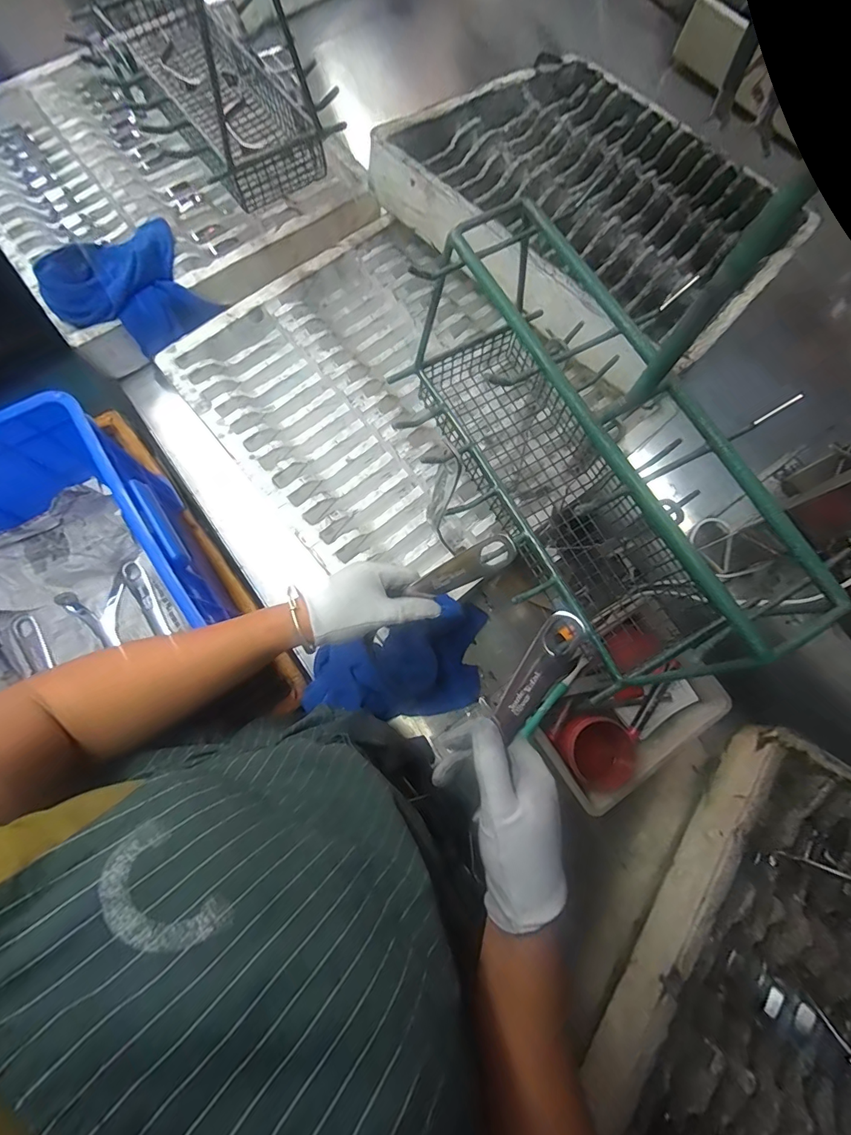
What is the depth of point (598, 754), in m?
0.586
